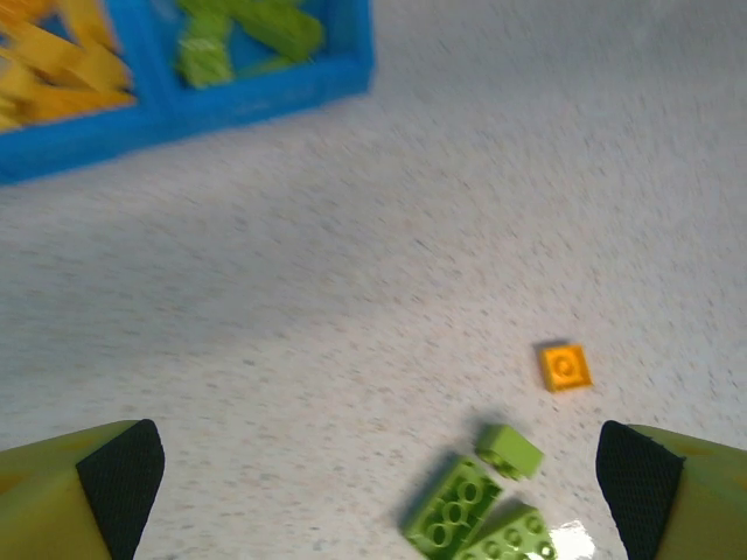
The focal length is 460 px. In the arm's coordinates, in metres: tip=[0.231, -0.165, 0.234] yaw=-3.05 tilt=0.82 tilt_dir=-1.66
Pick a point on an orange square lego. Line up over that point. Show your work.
Orange square lego: pixel (564, 362)
Spot straight below the gripper: (319, 437)
Offset right in the picture ≈ 0.179 m
Offset up in the picture ≈ 0.053 m
Picture right, in the arm's axes = (cos(yaw), sin(yaw)) = (cos(-3.05), sin(-3.05)) = (-0.996, -0.091)
Picture up, in the arm's axes = (-sin(yaw), cos(yaw)) = (0.091, -0.996)
Move = offset right * picture right + offset up * picture up = 0.179 * (-0.996, -0.091) + 0.053 * (0.091, -0.996) = (-0.173, -0.069) m
Goal = tip + move = (0.231, -0.165) + (-0.173, -0.069) = (0.058, -0.234) m
Length of the move = sqrt((-0.173)^2 + (-0.069)^2) = 0.186 m
Lined up before the move (within 0.02 m)? 0.186 >= 0.02, so no
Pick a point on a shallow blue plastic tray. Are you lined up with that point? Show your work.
Shallow blue plastic tray: pixel (172, 111)
Spot straight below the gripper: (319, 437)
Offset right in the picture ≈ -0.109 m
Offset up in the picture ≈ 0.203 m
Picture right, in the arm's axes = (cos(yaw), sin(yaw)) = (cos(-3.05), sin(-3.05)) = (-0.996, -0.091)
Picture up, in the arm's axes = (-sin(yaw), cos(yaw)) = (0.091, -0.996)
Move = offset right * picture right + offset up * picture up = -0.109 * (-0.996, -0.091) + 0.203 * (0.091, -0.996) = (0.127, -0.192) m
Goal = tip + move = (0.231, -0.165) + (0.127, -0.192) = (0.358, -0.357) m
Length of the move = sqrt(0.127^2 + (-0.192)^2) = 0.230 m
Lined up (within 0.02 m)? 0.230 >= 0.02, so no
